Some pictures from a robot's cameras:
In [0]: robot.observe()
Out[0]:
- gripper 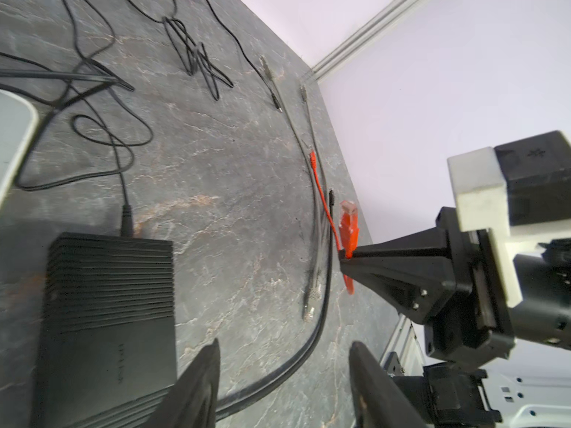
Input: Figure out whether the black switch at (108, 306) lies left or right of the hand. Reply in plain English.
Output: To line up with the black switch at (108, 306), the gripper must shift left.
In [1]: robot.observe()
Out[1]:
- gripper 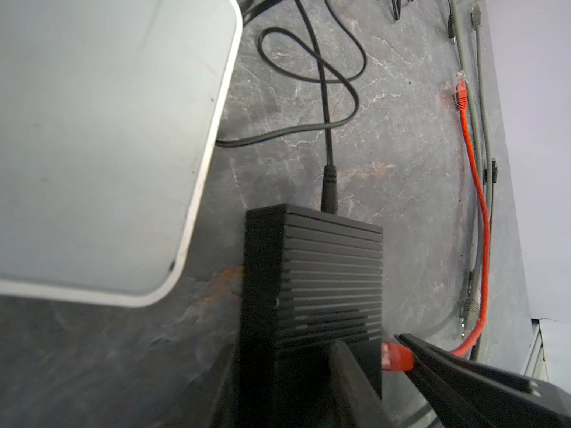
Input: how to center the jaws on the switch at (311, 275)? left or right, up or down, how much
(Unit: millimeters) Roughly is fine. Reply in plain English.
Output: To aim the arm at the switch at (311, 275), jog it 14 mm to the right and 27 mm up.
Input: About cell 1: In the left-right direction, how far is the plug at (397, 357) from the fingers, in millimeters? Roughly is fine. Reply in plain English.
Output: The TCP must translate sideways to align with the plug at (397, 357), by 67 mm to the right.
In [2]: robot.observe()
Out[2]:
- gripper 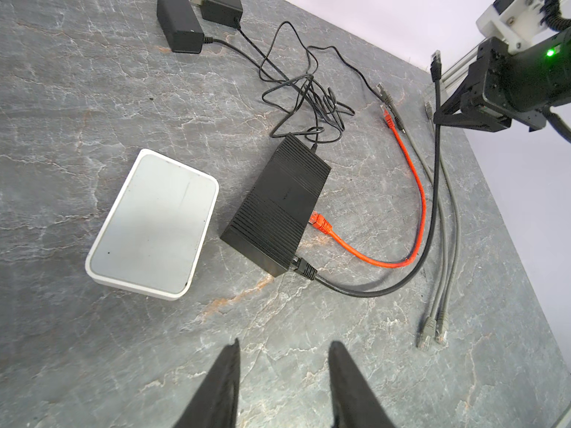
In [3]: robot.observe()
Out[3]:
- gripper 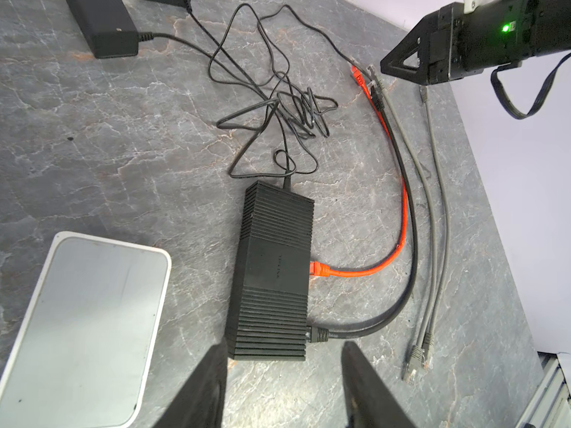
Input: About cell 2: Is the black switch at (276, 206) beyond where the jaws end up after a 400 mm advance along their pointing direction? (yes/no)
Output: No
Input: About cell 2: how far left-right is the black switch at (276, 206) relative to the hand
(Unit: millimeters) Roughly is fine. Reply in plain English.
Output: I need to move sideways to line up with the black switch at (276, 206), and the move is 1 mm to the right.
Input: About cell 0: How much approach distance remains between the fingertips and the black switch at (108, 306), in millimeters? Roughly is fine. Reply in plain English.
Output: Looking down the gripper's axis, the fingertips are behind the black switch at (108, 306) by 47 mm.
